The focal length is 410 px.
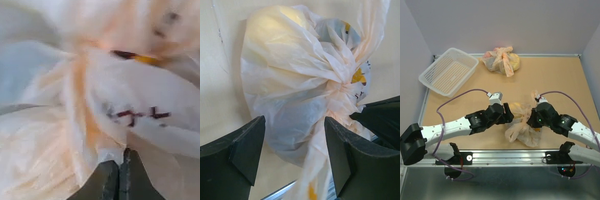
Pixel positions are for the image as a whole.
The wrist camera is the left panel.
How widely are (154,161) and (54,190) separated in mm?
43

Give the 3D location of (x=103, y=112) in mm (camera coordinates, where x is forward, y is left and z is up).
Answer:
(156, -2, -5)

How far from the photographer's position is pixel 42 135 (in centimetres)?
17.6

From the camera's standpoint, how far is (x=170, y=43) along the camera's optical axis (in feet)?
0.587

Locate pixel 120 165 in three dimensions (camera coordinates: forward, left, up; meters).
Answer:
(0.129, -0.007, -0.021)

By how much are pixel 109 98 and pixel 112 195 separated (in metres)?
0.062

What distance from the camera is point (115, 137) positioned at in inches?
6.07

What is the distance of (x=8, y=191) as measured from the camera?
17.6cm

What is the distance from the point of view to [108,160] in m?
0.132

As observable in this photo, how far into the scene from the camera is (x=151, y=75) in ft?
0.529

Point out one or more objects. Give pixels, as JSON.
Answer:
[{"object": "knot", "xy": [82, 61]}]

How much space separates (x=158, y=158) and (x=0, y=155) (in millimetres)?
70

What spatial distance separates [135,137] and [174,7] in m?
0.063

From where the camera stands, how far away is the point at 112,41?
17.9cm

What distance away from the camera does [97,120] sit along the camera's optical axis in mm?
157
